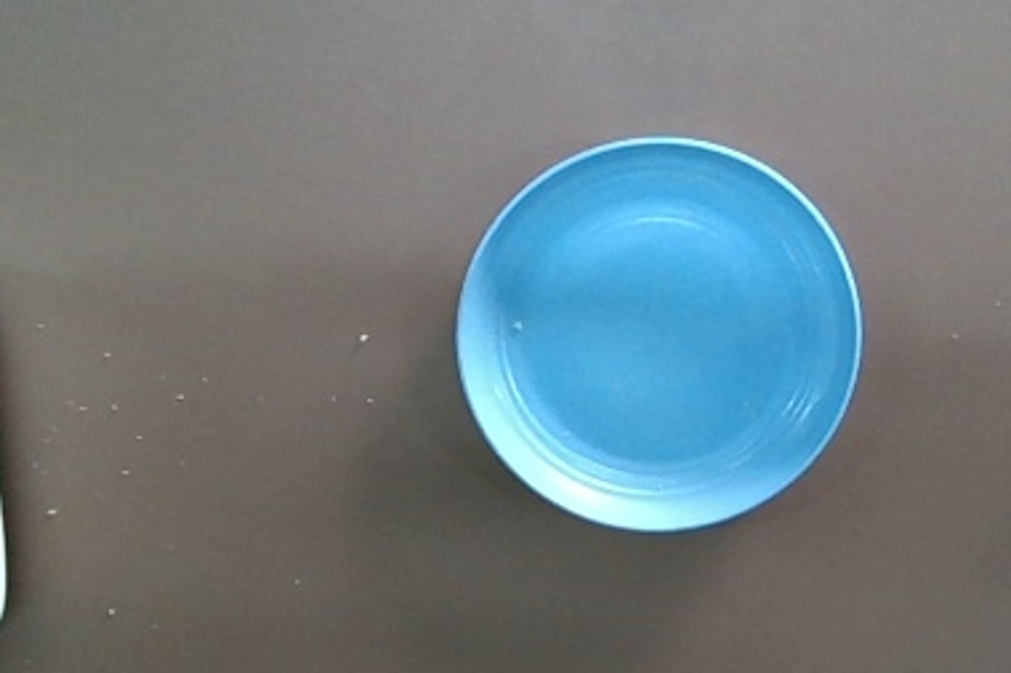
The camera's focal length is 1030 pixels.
(1) Suppose the blue plate at (661, 333) gets flicked horizontally so it crosses the whole picture before leaving. Does it go right or left?
A. left
B. right
Solution: A. left
(2) Which half, bottom or top, does the blue plate at (661, 333) occupy after the frame is given a three-quarter turn anticlockwise?
A. bottom
B. top
Solution: A. bottom
